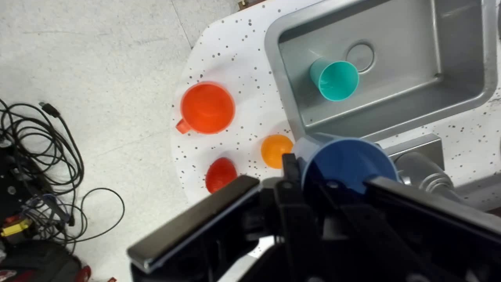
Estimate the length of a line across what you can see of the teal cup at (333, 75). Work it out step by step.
True size ≈ 5.1 cm
Endpoints: (330, 100), (336, 61)
Size in the image = √((336 - 330)² + (100 - 61)²) = 39 px
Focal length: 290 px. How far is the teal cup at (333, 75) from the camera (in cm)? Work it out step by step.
Distance = focal length · true size / size in the image = 290 · 5.1 / 39 = 37.9 cm
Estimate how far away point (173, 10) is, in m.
0.80
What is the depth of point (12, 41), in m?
0.81
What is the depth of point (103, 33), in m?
0.81
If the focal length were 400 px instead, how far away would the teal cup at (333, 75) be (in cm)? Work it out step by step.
Distance = focal length · true size / size in the image = 400 · 5.1 / 39 = 52.3 cm
